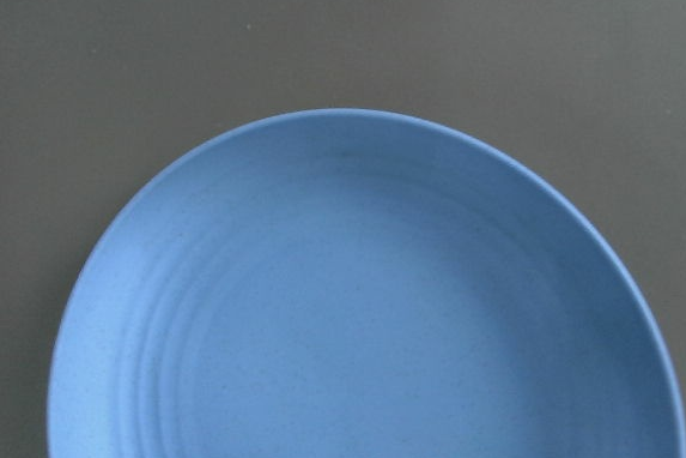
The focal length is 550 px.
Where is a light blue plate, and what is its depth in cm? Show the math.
Position in the image: (339, 289)
Endpoints: (72, 295), (639, 295)
Size in pixels = 639 - 72 = 567 px
Real size ~ 20.5 cm
Distance = focal length * real size / size in pixels = 550 * 20.5 / 567 = 19.9 cm
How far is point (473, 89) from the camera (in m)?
0.218
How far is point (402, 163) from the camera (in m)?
0.204
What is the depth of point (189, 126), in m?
0.242
